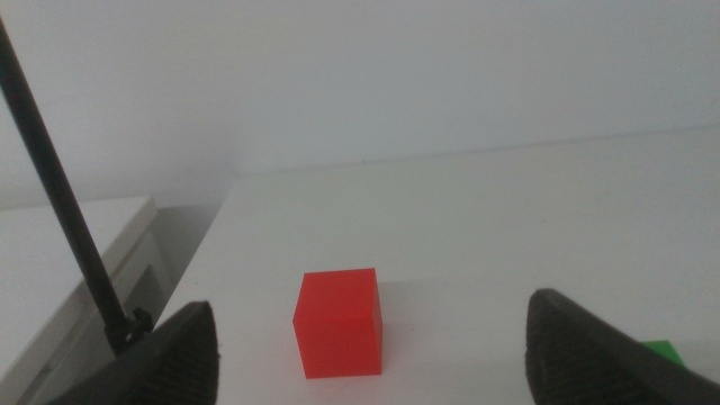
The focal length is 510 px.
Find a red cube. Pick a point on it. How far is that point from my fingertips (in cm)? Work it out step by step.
Where the fingertips would meet: pixel (376, 335), depth ~ 11.9 cm
Red cube: pixel (335, 320), depth ~ 32.7 cm
Forward = object depth - fingertip depth = 32.7 - 11.9 = 20.8 cm
Right of the fingertips ~ -1.9 cm
Down from the fingertips ~ 4.4 cm
Straight-line distance = sqrt(forward**2 + right**2 + down**2) = sqrt(20.8**2 + (-1.9)**2 + 4.4**2) = 21.3 cm
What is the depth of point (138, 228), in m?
0.598
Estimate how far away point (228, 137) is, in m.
0.640
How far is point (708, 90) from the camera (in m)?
0.587
